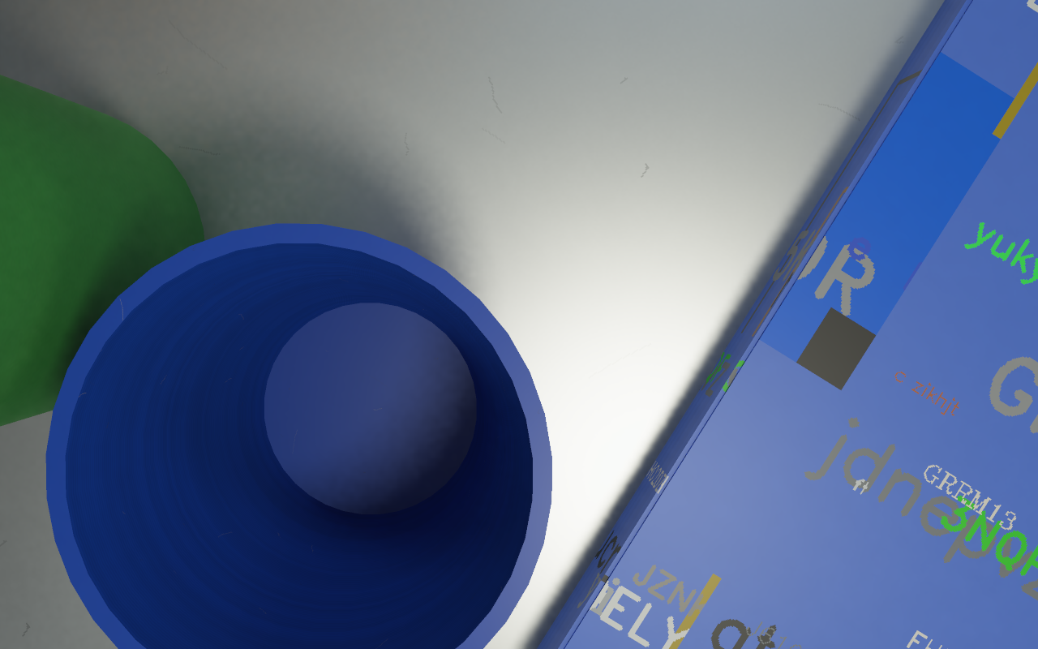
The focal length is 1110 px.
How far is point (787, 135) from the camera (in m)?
0.254
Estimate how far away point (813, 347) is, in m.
0.235
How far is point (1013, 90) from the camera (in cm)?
23.3
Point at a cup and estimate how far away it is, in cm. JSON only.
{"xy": [298, 452], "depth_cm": 25.3}
